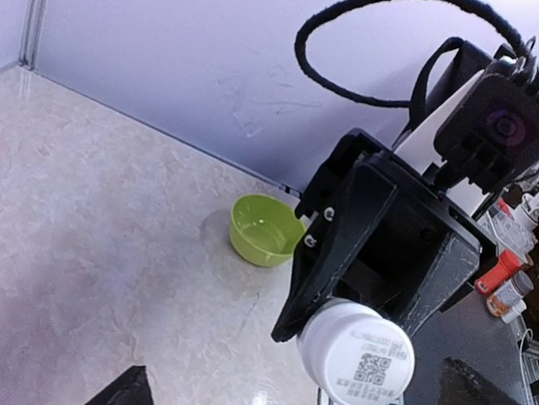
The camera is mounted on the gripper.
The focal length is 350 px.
What would it take, sideways and vertically, for the arm to point at the white bottle @ (358, 356)?
Right 0.6 inches, up 0.7 inches

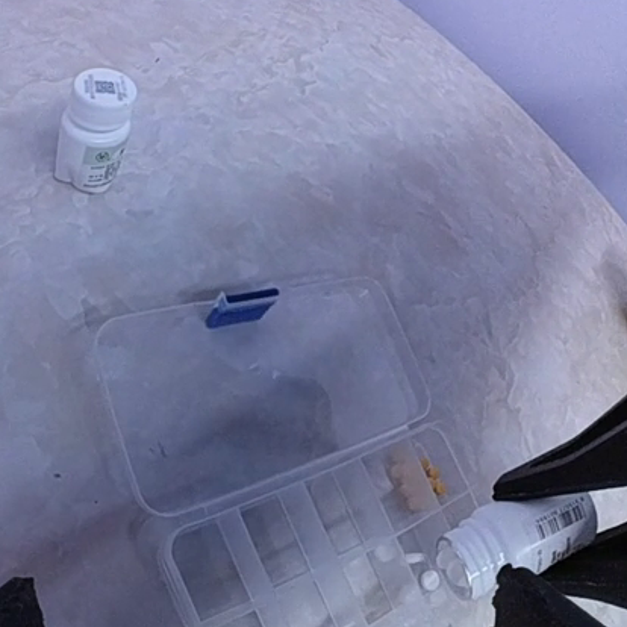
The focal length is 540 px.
What would it take, sideways and vertically, for the arm to point at the white bottle @ (94, 132)?
Left 2.6 inches, up 3.1 inches

